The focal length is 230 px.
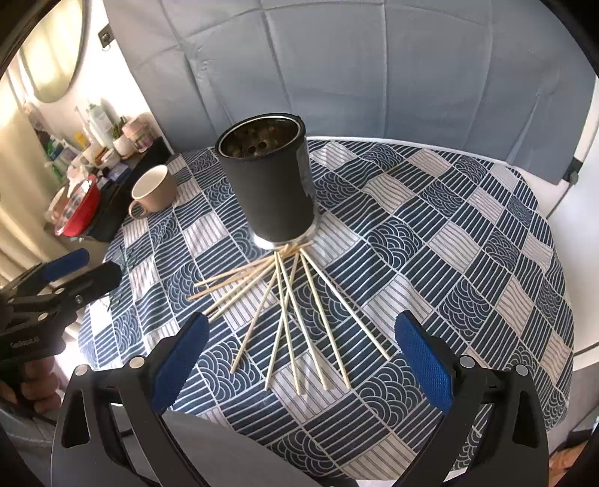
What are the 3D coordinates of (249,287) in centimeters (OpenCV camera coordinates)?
(-7.0, 5.4, 31.8)

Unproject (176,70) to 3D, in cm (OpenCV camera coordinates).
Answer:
(-28.4, -41.2, 35.5)

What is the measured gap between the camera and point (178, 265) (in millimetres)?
362

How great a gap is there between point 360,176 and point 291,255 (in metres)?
0.21

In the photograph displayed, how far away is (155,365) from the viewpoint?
6.4 cm

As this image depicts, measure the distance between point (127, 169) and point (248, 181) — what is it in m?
0.48

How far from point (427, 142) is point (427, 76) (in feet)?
0.55

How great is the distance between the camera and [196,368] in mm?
265

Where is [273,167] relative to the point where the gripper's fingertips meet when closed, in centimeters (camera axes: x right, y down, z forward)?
(-2.8, -12.2, 10.1)

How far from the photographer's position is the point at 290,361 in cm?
26.1

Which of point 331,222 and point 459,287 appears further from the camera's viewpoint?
point 331,222

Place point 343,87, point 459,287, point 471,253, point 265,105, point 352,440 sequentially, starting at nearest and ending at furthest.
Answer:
point 352,440 < point 459,287 < point 471,253 < point 343,87 < point 265,105

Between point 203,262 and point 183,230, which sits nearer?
point 203,262

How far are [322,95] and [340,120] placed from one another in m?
0.07

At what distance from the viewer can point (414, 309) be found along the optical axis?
0.876ft

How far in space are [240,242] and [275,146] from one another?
0.536 feet

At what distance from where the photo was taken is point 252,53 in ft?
1.06

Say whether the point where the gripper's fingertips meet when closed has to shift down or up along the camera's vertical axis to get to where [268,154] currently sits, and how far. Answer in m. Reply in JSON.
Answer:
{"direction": "up", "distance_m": 0.132}

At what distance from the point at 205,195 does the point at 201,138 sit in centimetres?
21.6

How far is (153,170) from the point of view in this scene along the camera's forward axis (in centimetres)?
42.9

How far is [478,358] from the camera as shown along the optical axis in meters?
0.21

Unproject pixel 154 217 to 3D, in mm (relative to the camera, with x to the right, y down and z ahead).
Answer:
(-325, -71, 441)

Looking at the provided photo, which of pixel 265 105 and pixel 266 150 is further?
pixel 265 105

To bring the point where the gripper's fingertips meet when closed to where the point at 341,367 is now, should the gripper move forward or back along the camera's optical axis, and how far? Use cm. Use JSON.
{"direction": "forward", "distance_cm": 11.5}

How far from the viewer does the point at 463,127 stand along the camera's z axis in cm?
35.5

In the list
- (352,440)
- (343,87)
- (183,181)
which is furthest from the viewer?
(183,181)

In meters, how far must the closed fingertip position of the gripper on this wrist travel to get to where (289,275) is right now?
0.20
